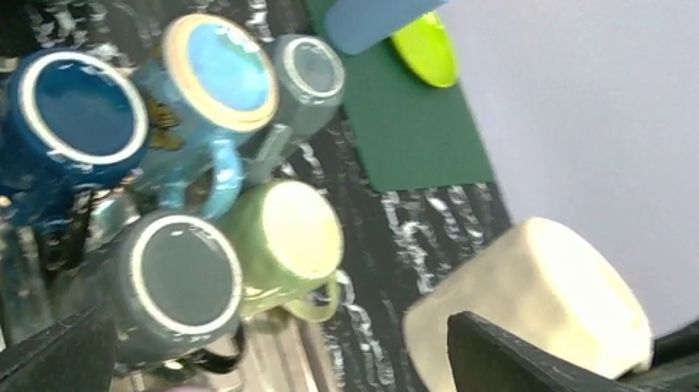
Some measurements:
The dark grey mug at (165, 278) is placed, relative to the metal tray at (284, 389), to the left in this shot.
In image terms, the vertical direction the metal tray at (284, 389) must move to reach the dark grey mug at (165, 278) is up.
